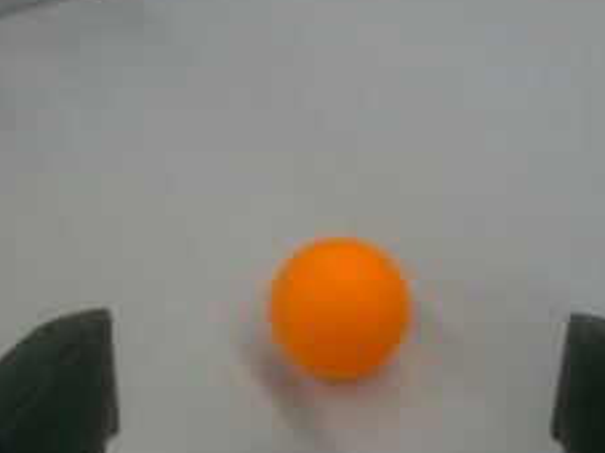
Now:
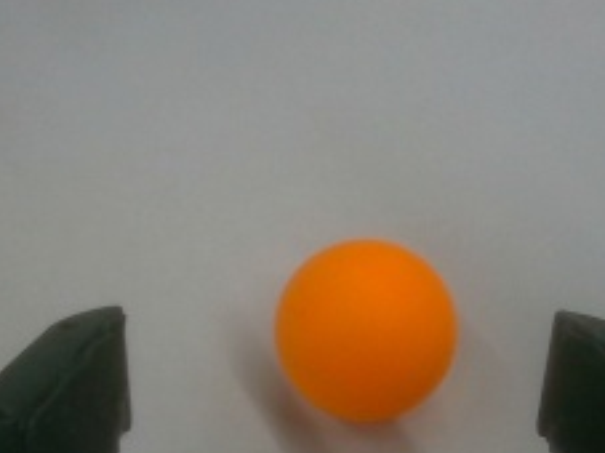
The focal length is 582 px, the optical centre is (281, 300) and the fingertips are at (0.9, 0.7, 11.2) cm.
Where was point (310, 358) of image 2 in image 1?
[298, 327]
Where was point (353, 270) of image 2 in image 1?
[327, 260]
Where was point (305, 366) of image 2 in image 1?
[294, 334]
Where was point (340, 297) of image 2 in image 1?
[318, 279]
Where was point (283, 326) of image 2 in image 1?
[275, 310]
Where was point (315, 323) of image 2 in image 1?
[300, 300]
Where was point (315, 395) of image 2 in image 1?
[304, 359]
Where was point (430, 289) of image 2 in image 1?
[388, 274]
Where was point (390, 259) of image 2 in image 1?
[356, 252]
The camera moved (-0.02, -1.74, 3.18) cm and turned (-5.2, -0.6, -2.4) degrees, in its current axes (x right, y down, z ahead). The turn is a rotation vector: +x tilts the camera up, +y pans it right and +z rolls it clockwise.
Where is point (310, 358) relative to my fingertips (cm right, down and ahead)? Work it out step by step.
In image 1: (298, 327)
Lens distortion: small
With the camera's turn undone = (298, 327) rotated by (5.2, 0.6, 2.4) degrees = (304, 275)
Disparity in y = 275 - 358 = -83 px
Pixels from centre = 275 - 300 = -25 px
Depth = (focal length * move down - pixels from centre * move ahead) / disparity = (582 * (-1.74) - (-25) * 3.18) / (-83) = (-1012.68 - (-79.5)) / (-83) = -933.18 / (-83) = 11.2 cm
Right of the camera = (x - centre x) * depth / focal length = (310 - 281) * 11.2 / 582 = 0.6 cm
Down from the camera = (y - centre y) * depth / focal length = (358 - 300) * 11.2 / 582 = 1.1 cm
From the fingertips = (right, down, depth) - fingertips = (0.6, 1.1, 11.2) - (0.9, 0.7, 11.2) = (-0.3, 0.4, 0.0) cm
Would the fingertips close on that exact spot? yes
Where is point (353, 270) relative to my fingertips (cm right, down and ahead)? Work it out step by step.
In image 1: (327, 260)
Lens distortion: small
With the camera's turn undone = (327, 260) rotated by (5.2, 0.6, 2.4) degrees = (336, 209)
Disparity in y = 209 - 270 = -61 px
Pixels from centre = 209 - 300 = -91 px
Depth = (focal length * move down - pixels from centre * move ahead) / disparity = (582 * (-1.74) - (-91) * 3.18) / (-61) = (-1012.68 - (-289.38)) / (-61) = -723.3 / (-61) = 11.9 cm
Right of the camera = (x - centre x) * depth / focal length = (353 - 281) * 11.9 / 582 = 1.5 cm
Down from the camera = (y - centre y) * depth / focal length = (270 - 300) * 11.9 / 582 = -0.6 cm
From the fingertips = (right, down, depth) - fingertips = (1.5, -0.6, 11.9) - (0.9, 0.7, 11.2) = (0.6, -1.3, 0.7) cm
Would the fingertips close on that exact spot? maybe
